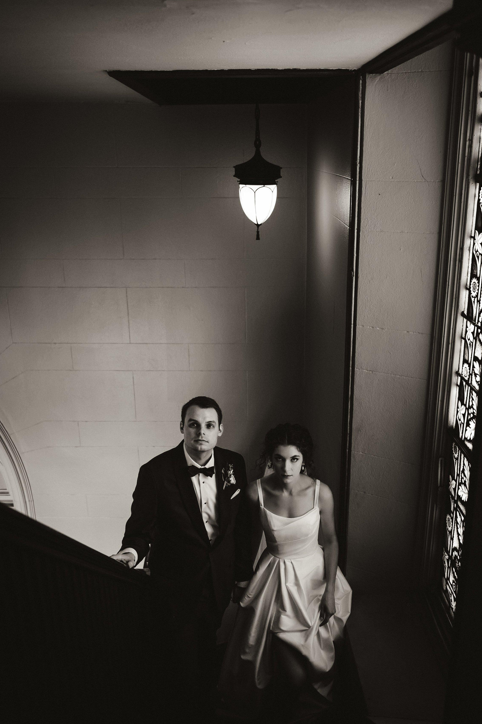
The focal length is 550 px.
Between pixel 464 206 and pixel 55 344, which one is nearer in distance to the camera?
pixel 464 206

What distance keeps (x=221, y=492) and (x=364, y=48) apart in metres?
2.13

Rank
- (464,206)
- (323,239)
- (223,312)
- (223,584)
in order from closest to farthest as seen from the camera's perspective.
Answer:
1. (464,206)
2. (223,584)
3. (323,239)
4. (223,312)

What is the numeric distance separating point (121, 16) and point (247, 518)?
2.30 metres

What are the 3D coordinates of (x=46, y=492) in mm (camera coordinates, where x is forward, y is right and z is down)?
(4834, -1690, 1128)

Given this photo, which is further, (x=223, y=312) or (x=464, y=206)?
(x=223, y=312)

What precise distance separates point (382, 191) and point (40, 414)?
3.37m

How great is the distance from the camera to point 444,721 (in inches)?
59.1

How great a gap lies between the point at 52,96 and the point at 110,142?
0.50m

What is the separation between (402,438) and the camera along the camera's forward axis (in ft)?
9.52

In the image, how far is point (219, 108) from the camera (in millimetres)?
3958

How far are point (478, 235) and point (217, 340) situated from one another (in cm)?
245

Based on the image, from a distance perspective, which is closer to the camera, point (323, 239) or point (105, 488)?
point (323, 239)

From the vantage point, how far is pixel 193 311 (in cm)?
438

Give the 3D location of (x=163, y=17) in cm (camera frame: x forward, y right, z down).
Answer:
(161, -23, -101)

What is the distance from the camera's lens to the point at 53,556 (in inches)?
52.7

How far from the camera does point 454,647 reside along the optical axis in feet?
4.74

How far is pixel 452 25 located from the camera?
1.48 m

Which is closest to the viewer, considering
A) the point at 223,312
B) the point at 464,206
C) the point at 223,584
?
the point at 464,206

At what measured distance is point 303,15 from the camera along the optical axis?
1.57 meters

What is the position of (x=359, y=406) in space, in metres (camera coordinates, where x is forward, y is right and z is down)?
(2.95, 0.63, 0.24)

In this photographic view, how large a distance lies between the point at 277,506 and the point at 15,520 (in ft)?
6.04

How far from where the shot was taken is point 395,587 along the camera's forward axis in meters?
3.16
